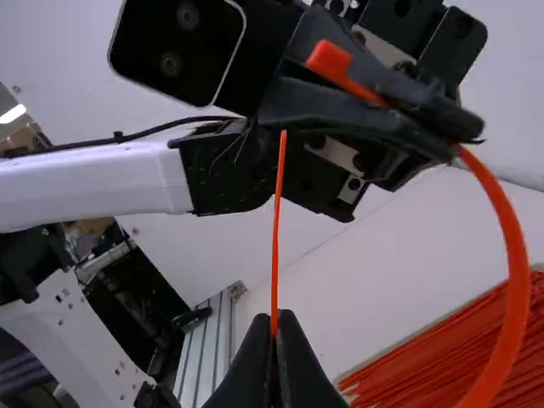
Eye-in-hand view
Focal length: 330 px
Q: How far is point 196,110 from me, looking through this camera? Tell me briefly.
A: 73.9cm from the camera.
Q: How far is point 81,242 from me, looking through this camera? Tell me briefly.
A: 213.8cm from the camera.
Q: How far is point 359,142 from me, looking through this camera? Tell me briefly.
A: 12.6cm from the camera.
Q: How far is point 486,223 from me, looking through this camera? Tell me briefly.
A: 60.0cm from the camera.
